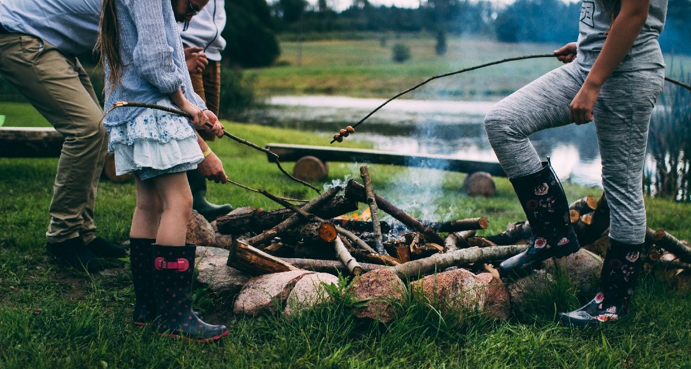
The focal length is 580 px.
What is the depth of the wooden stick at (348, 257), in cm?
326.4
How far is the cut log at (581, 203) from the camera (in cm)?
373.8
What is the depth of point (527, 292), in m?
3.12
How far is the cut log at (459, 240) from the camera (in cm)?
377.1
